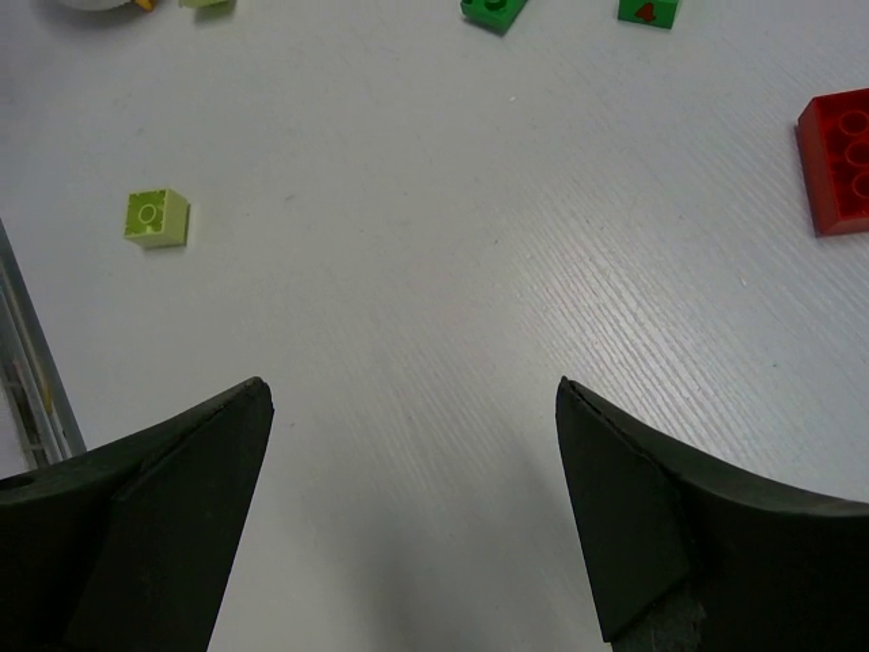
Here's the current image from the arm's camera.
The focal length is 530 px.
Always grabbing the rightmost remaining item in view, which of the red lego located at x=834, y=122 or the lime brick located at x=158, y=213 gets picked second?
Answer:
the lime brick
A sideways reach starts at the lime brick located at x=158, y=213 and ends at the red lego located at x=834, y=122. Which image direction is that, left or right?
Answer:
right
